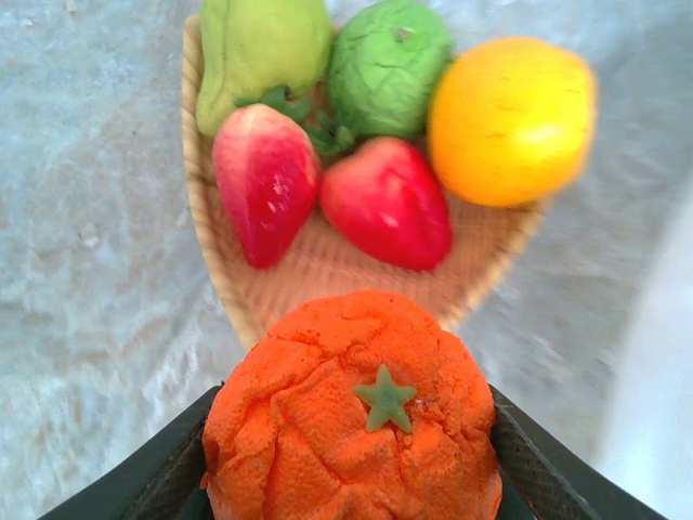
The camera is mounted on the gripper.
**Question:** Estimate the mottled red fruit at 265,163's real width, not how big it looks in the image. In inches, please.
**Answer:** Around 1.9 inches.

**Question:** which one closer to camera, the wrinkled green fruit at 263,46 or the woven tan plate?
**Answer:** The wrinkled green fruit.

